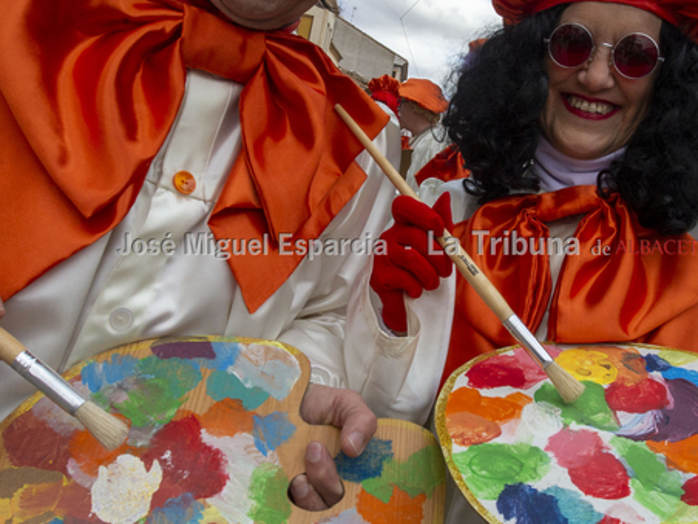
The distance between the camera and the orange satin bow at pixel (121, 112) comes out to 78.5 centimetres.
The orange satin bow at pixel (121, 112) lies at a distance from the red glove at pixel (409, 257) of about 27.8 centimetres.
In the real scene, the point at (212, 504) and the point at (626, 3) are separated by 64.7 centimetres, point to point.
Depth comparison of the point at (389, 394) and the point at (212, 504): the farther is the point at (389, 394).
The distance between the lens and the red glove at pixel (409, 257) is 87.3 centimetres.
